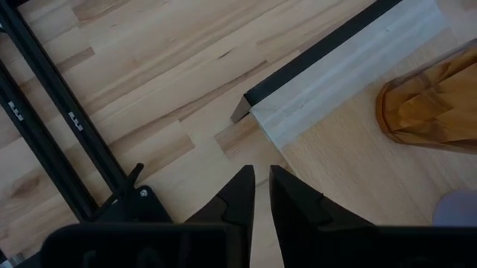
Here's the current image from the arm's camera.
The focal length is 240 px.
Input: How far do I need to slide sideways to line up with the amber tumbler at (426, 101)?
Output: Probably 0.113 m right.
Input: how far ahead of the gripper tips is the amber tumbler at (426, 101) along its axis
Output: 0.060 m more.
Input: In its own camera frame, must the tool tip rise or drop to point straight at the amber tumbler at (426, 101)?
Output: Go up to aim at the amber tumbler at (426, 101).
